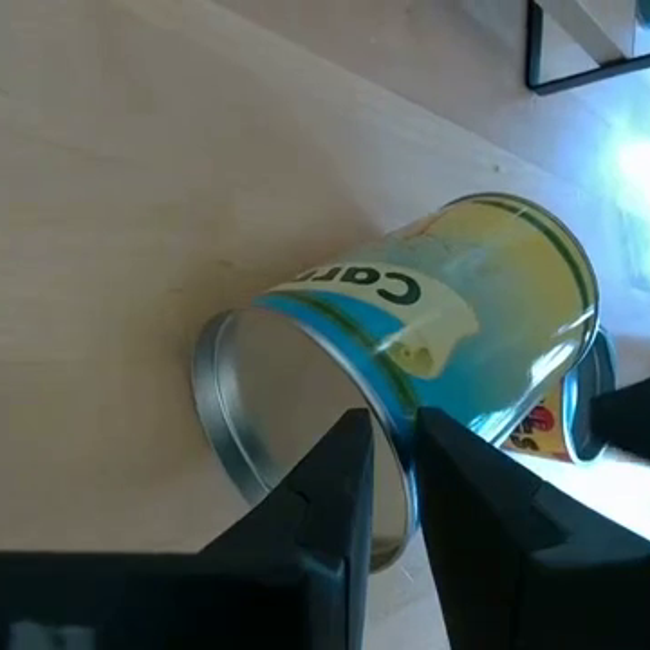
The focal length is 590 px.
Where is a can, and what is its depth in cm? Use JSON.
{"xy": [441, 322], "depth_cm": 12.5}
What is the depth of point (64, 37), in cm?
12.7
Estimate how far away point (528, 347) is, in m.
0.141
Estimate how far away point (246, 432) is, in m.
0.157
